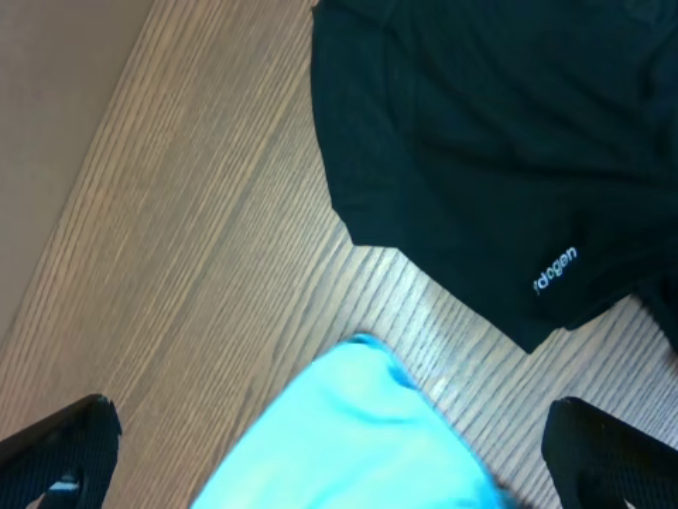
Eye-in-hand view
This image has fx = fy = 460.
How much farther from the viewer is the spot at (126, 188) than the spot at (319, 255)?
The spot at (126, 188) is more remote from the camera than the spot at (319, 255) by 0.059 m.
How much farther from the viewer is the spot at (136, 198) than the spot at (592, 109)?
The spot at (136, 198) is more remote from the camera than the spot at (592, 109) by 0.122 m.
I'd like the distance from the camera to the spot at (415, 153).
The camera sees the spot at (415, 153) at a depth of 0.315 m.
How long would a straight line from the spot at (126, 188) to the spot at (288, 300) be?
Measured in 3D, the distance from the spot at (126, 188) to the spot at (288, 300) is 0.188 m.
